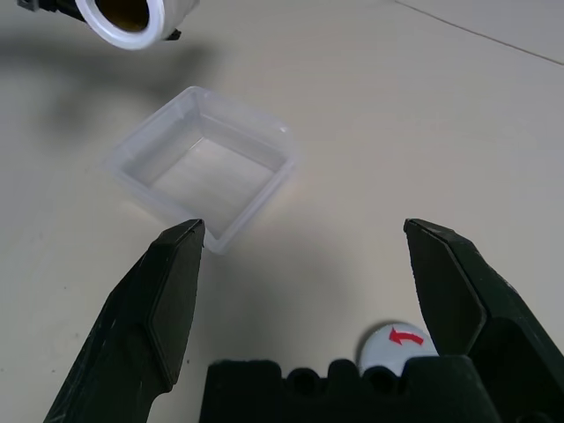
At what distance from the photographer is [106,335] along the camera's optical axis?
71 mm

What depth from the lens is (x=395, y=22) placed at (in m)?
0.414

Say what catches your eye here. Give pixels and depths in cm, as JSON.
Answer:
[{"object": "cap", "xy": [397, 346], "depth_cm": 19.6}]

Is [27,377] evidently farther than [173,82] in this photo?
No

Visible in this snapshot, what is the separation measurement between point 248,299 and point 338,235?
7.7 centimetres

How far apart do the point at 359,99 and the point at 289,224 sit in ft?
0.517

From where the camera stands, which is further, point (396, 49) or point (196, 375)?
point (396, 49)

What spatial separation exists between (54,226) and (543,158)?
38.6 centimetres

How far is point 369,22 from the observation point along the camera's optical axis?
0.417m

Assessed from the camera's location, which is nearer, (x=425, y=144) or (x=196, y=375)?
(x=196, y=375)

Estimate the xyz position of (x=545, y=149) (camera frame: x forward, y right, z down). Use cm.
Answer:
(28.2, 22.1, -5.1)

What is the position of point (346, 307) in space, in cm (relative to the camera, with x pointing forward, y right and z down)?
(21.3, 4.3, 6.0)

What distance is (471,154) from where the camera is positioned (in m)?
0.283

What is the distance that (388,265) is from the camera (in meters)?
0.229

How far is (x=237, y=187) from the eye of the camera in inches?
10.77

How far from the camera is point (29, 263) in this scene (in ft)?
0.787

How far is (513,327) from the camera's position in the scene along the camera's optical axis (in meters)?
0.073

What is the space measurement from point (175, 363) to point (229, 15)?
0.463 meters
